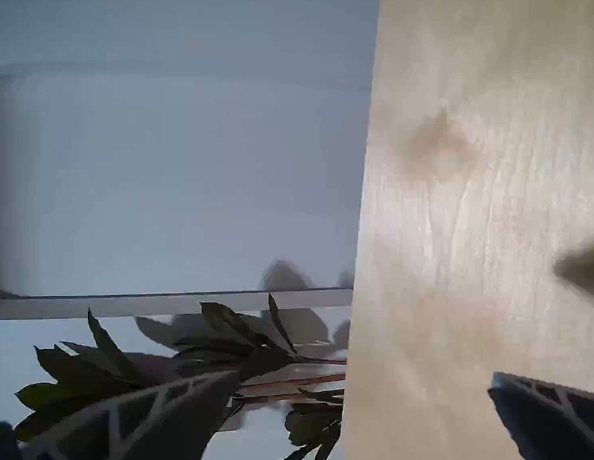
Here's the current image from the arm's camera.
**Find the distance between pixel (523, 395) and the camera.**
0.08 metres

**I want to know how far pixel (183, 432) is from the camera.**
0.09 metres

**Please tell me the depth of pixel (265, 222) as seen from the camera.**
1.55 metres

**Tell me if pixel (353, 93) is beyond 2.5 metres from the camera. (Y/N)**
N

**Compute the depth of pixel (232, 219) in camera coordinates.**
1.53 metres

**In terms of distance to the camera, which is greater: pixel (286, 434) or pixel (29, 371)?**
pixel (286, 434)

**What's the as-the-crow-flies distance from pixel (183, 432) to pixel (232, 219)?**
1.46 metres

